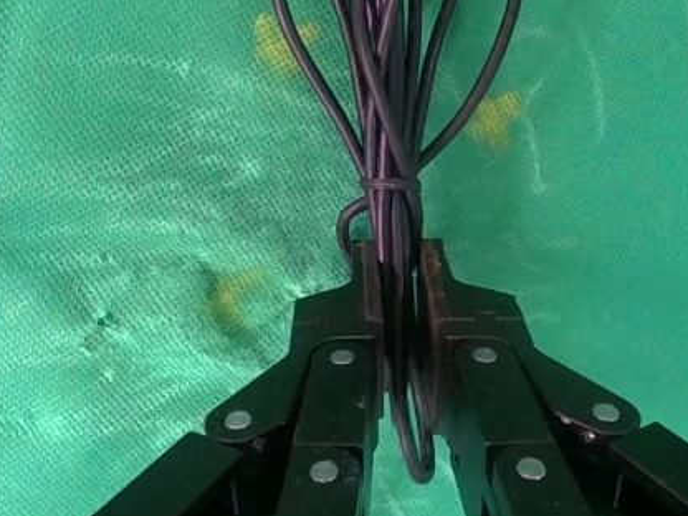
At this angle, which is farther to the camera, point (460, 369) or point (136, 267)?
point (136, 267)

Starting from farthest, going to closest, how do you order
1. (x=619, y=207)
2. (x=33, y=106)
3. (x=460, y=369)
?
(x=619, y=207) → (x=33, y=106) → (x=460, y=369)

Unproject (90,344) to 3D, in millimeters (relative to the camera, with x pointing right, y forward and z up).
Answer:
(-59, 168, -20)

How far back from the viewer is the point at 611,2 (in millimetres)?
179

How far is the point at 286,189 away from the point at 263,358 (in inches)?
1.67

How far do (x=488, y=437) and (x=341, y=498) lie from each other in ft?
0.072

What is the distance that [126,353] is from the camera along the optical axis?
0.560ft

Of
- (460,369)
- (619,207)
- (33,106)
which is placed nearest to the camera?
(460,369)

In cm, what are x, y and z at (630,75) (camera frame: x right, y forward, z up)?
(7.4, 18.5, 4.7)

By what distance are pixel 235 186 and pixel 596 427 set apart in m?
0.099

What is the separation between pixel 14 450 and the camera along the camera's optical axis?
6.70 inches

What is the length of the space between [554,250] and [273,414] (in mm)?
113

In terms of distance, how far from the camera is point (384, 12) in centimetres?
13.8

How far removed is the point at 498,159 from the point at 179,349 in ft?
0.301

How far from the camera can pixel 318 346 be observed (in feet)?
0.401

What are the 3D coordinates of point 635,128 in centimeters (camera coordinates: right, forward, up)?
(7.7, 18.9, 3.4)

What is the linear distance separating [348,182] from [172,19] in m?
0.054

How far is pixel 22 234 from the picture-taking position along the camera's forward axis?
15.9 centimetres

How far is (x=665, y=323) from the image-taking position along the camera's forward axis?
0.206 m

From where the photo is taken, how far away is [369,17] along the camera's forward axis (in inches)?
5.58

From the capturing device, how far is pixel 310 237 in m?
0.175

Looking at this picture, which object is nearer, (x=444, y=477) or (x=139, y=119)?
(x=139, y=119)

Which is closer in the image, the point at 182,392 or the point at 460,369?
the point at 460,369
